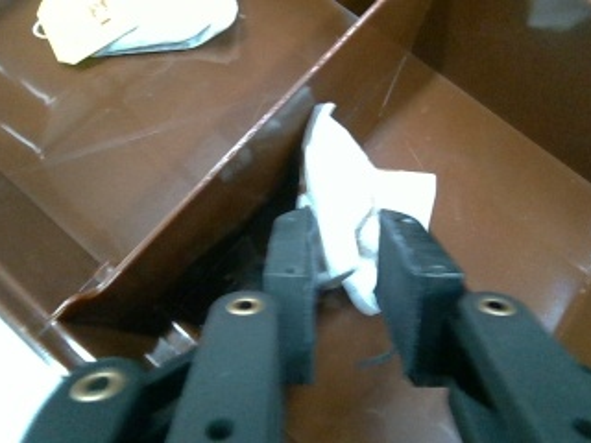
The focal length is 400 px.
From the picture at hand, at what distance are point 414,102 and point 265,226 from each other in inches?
2.66

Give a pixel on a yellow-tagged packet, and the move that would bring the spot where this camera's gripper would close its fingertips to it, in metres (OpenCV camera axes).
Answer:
(135, 23), offset (-0.067, -0.071, 0.019)

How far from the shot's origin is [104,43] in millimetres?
131

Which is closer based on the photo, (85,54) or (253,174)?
(253,174)

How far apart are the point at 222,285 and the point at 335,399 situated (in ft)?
0.149

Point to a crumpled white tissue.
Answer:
(353, 185)

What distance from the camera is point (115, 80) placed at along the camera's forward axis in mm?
134

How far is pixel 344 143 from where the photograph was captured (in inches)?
3.79

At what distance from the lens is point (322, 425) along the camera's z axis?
11.0 cm

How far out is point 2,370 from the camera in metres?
0.119

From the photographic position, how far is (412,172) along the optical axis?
0.127m

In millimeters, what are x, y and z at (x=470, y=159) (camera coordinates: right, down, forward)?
(57, -20, 129)

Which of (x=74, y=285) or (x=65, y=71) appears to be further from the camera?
(x=65, y=71)

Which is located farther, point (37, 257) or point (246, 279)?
point (246, 279)

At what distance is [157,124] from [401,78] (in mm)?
83

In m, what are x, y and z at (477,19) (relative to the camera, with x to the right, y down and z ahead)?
(0.052, -0.058, 0.112)

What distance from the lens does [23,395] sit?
117 millimetres

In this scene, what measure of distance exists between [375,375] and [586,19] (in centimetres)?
10.5

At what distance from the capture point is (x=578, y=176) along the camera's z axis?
0.417 feet
